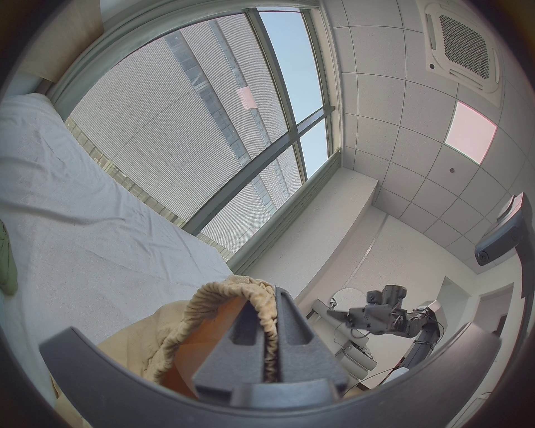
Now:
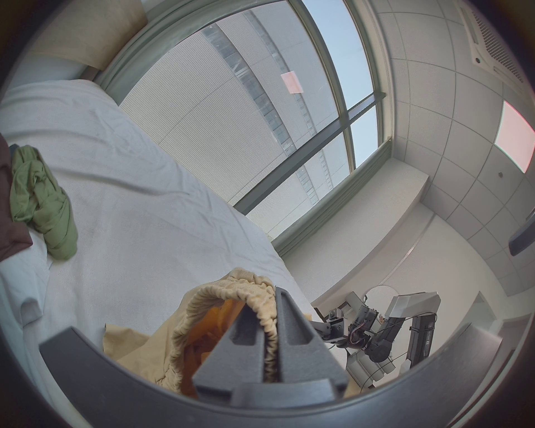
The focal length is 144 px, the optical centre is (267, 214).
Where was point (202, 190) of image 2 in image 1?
[144, 212]
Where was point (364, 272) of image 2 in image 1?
[326, 278]
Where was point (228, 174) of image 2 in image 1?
[174, 193]
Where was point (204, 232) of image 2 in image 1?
[139, 261]
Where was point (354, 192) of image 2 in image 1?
[307, 202]
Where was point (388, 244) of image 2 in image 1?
[346, 248]
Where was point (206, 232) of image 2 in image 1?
[141, 261]
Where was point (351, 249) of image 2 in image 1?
[309, 258]
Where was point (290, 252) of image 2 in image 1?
[249, 269]
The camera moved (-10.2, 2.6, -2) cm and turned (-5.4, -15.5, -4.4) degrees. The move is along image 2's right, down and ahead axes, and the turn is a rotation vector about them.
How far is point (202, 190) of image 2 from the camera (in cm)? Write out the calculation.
Match in image 1: (144, 212)
Lens distortion: too large to triangulate
Depth ~ 91.8 cm
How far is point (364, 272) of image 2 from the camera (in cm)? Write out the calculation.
Match in image 1: (326, 278)
Lens distortion: too large to triangulate
Depth ~ 208.2 cm
